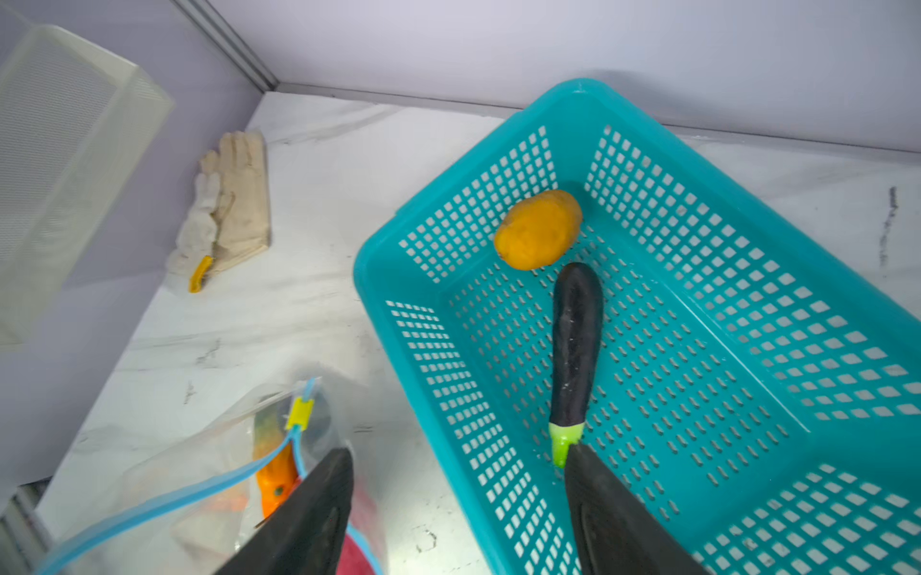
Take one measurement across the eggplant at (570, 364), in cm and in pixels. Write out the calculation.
Actual span ≈ 3.5 cm
Opposite edges: (553, 364), (596, 366)
Apparent span = √((596 − 553)² + (366 − 364)²) = 43 px
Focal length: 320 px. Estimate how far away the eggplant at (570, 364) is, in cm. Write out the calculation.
Depth = focal length × actual span ÷ apparent span = 320 × 3.5 ÷ 43 = 26.0 cm
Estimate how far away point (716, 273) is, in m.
0.25
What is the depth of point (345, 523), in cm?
9.0
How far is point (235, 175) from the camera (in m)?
0.54
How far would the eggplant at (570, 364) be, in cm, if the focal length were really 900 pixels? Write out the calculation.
Depth = focal length × actual span ÷ apparent span = 900 × 3.5 ÷ 43 = 73.3 cm
